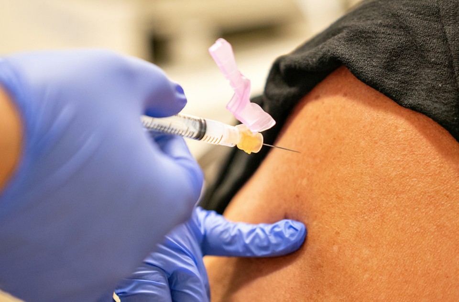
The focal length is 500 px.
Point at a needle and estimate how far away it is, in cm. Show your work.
Location: (281, 148)
Edges: (263, 144), (300, 152)
Apparent size = √((300 - 263)² + (152 - 144)²) = 38 px
True size ≈ 2.1 cm
Distance from the camera = focal length × true size / apparent size = 500 × 2.1 / 38 = 27.6 cm
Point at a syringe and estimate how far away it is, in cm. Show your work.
Location: (208, 132)
Edges: (140, 117), (298, 152)
Apparent size = √((298 - 140)² + (152 - 117)²) = 162 px
True size ≈ 8.3 cm
Distance from the camera = focal length × true size / apparent size = 500 × 8.3 / 162 = 25.6 cm
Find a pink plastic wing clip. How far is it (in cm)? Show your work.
Location: (239, 89)
Edges: (215, 42), (260, 131)
Apparent size = √((260 - 215)² + (131 - 42)²) = 100 px
True size ≈ 5.0 cm
Distance from the camera = focal length × true size / apparent size = 500 × 5.0 / 100 = 25.0 cm
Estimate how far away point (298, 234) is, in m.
0.270
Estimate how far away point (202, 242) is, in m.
0.302
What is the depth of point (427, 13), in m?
0.248
